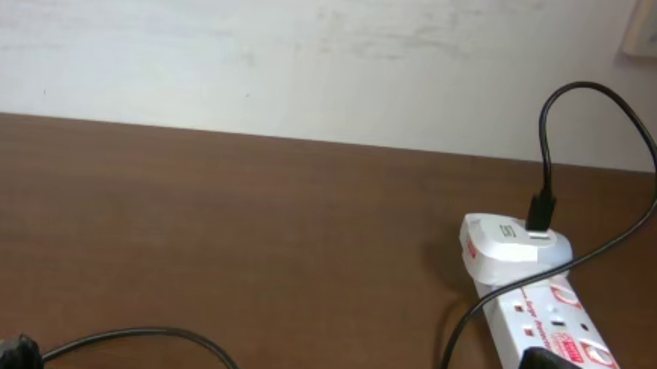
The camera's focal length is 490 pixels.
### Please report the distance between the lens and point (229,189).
That's 50.1 cm.

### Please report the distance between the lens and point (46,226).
That's 40.9 cm.

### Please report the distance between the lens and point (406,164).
That's 60.4 cm.

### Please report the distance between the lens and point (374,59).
That's 59.0 cm.

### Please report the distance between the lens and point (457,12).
That's 56.6 cm.

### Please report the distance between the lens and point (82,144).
That's 55.8 cm.

